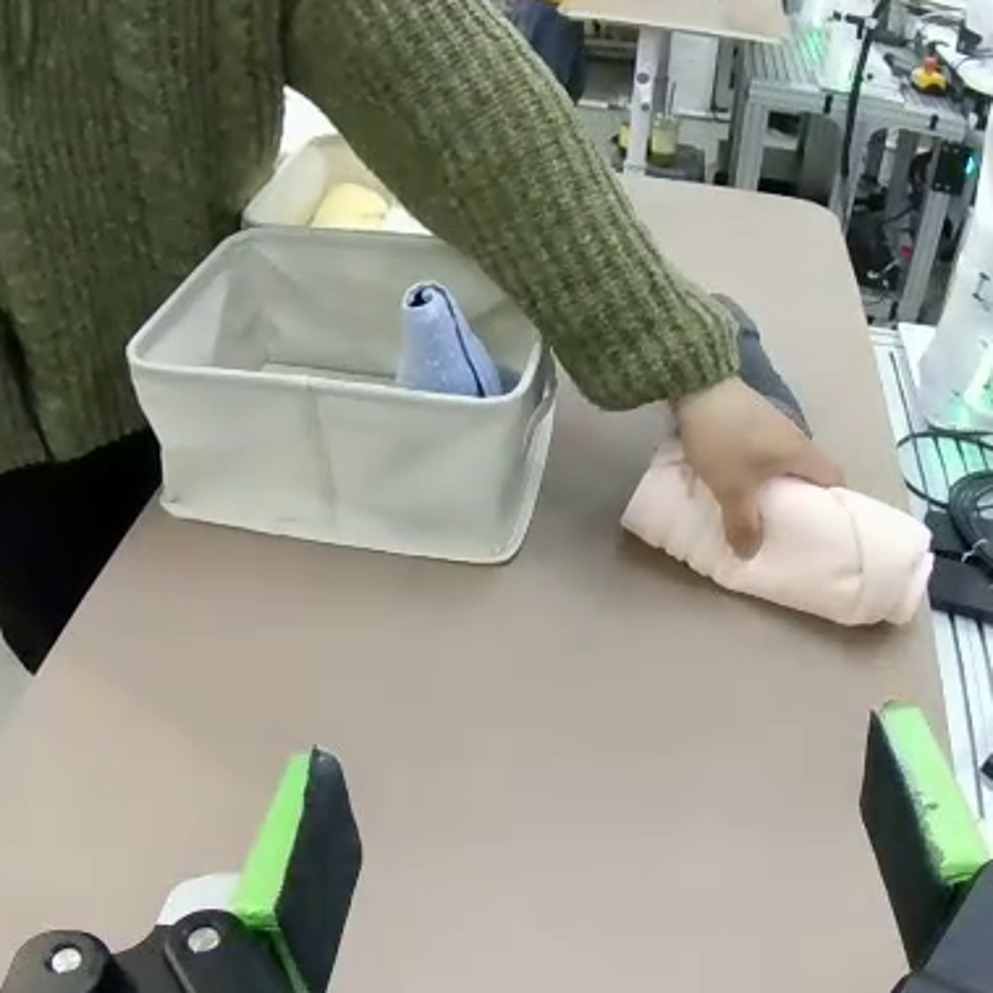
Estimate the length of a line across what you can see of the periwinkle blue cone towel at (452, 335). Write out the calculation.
Physical size: about 5.8 cm
Opposite edges: (448, 392), (455, 303)
Size in the image = sqrt((455 - 448)^2 + (392 - 303)^2) = 89 px
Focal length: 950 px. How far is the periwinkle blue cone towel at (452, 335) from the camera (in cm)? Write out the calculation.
Distance from the camera = focal length * physical size / size in the image = 950 * 5.8 / 89 = 61.9 cm
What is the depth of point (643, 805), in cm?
52.4
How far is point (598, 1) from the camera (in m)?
2.35
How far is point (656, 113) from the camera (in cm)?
285.4
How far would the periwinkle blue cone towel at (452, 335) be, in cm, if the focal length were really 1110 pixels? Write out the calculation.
Distance from the camera = focal length * physical size / size in the image = 1110 * 5.8 / 89 = 72.3 cm
